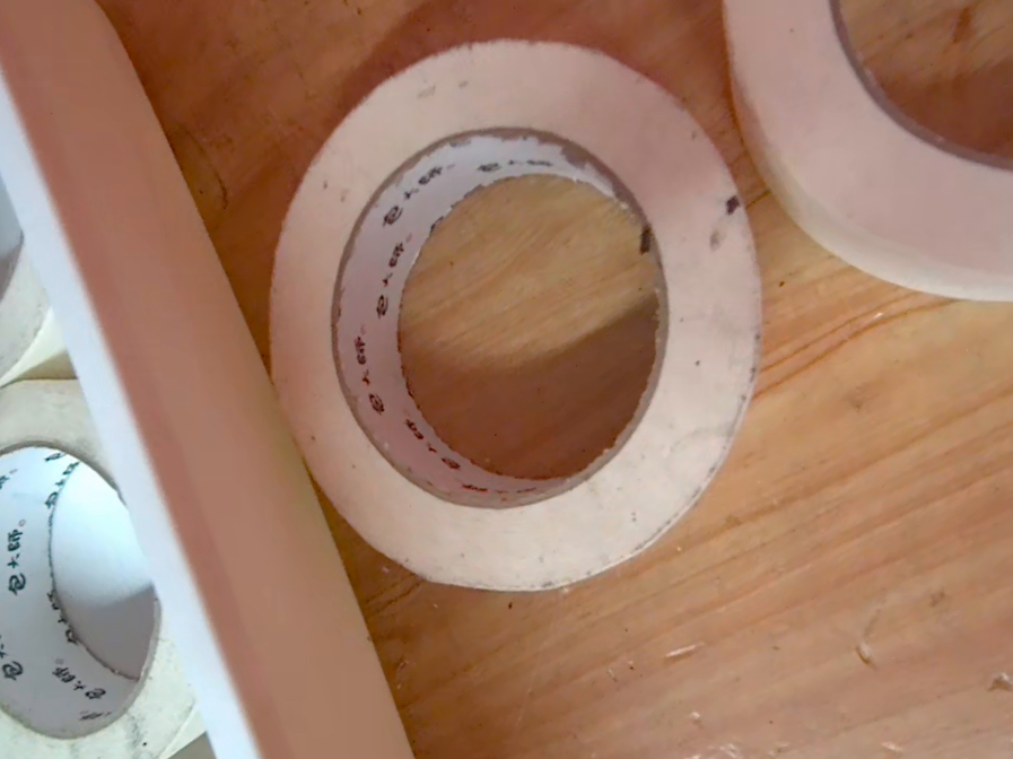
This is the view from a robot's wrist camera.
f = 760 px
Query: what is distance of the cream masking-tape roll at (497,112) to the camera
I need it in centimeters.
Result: 17.1 cm.
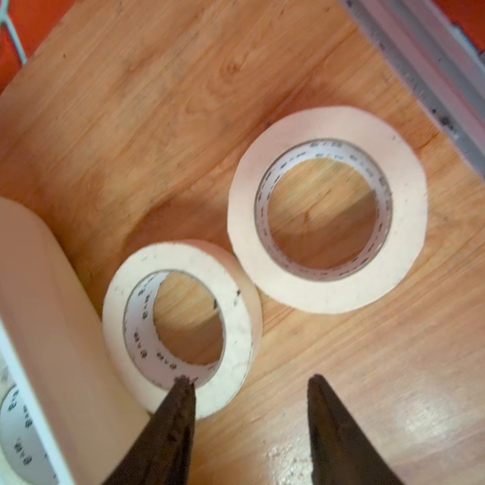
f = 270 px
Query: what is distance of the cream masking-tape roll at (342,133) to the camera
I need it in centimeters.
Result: 16.4 cm.
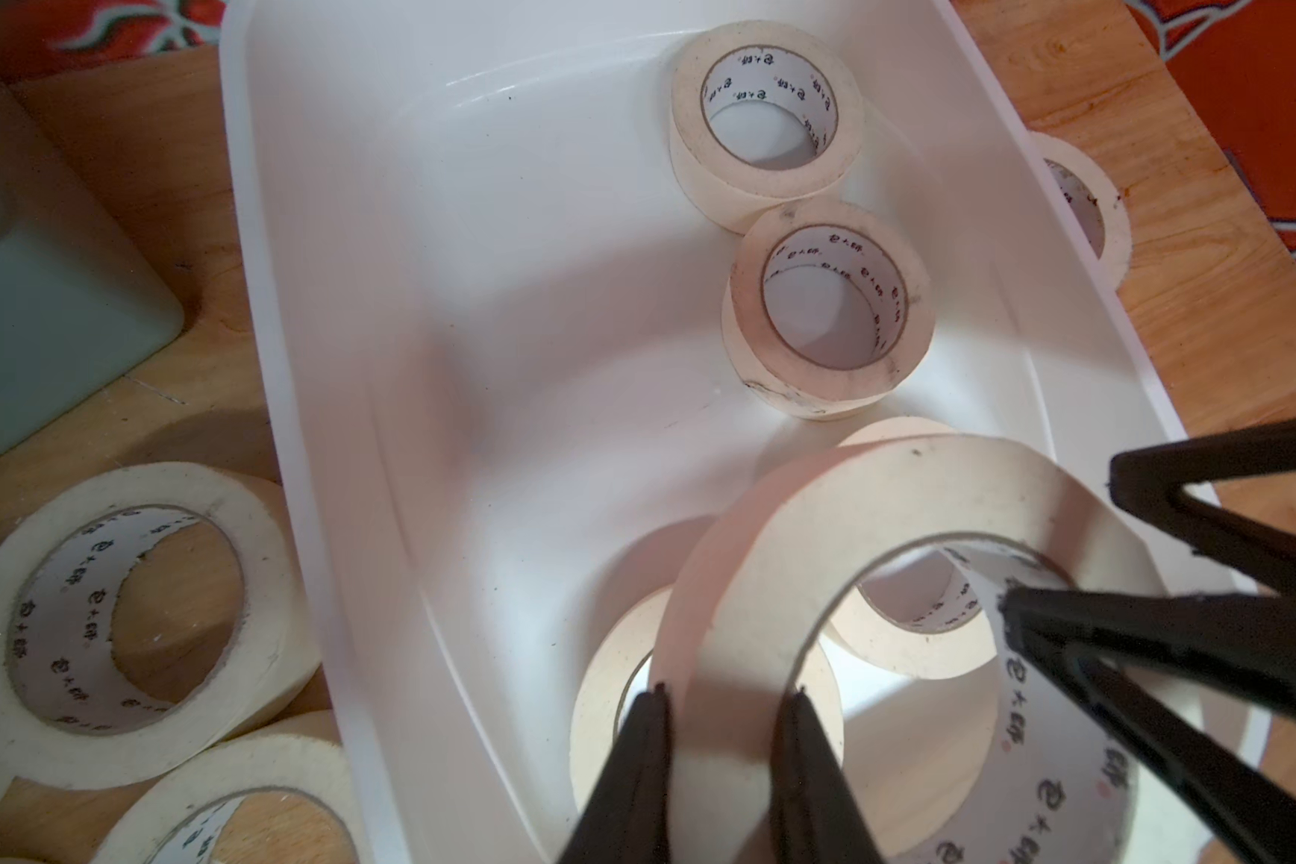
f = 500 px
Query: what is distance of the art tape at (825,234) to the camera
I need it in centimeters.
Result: 28.2 cm.
